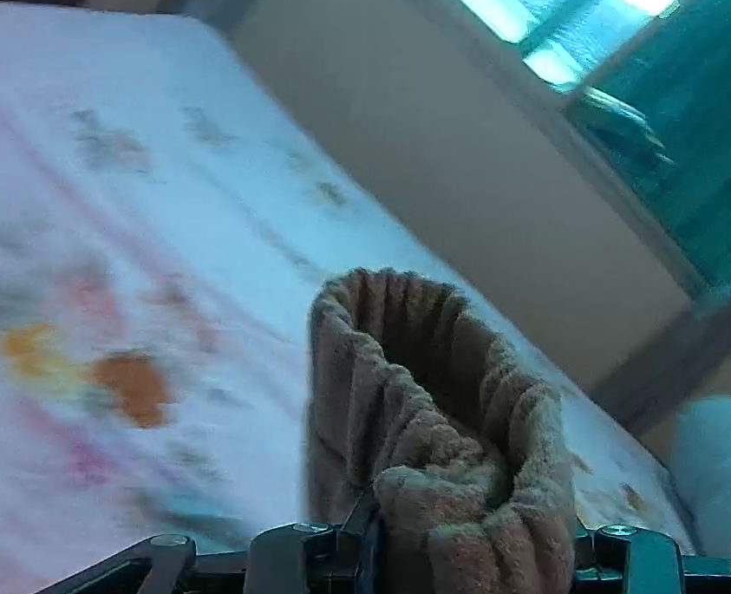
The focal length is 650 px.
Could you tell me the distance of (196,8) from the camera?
1.45 m

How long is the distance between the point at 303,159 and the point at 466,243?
2.454 ft

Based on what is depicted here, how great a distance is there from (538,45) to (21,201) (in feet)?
5.43

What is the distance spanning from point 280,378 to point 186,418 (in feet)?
0.42

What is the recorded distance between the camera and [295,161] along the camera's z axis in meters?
1.08

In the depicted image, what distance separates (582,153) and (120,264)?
150.2 cm

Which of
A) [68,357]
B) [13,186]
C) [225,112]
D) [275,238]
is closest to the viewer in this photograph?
[68,357]

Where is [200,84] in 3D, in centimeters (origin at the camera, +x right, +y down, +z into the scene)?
(-26.3, -33.0, 95.6)

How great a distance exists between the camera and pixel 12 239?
0.38m

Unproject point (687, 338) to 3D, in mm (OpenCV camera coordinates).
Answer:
(960, 115, 1778)

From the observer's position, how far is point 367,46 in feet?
5.30

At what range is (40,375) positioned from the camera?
32.1 cm

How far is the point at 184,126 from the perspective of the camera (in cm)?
78.5

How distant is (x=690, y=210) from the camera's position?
1.87 meters

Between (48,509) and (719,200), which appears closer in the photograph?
(48,509)

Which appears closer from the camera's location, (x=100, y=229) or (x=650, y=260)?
(x=100, y=229)

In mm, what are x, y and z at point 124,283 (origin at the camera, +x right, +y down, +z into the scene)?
(-176, -12, 450)

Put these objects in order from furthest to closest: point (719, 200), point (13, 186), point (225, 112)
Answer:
point (719, 200) > point (225, 112) > point (13, 186)

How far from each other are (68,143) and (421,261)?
78.6cm

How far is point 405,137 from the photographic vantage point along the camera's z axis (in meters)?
1.69

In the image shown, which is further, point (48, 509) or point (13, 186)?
point (13, 186)

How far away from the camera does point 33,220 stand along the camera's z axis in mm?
409

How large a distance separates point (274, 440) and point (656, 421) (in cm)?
172.3
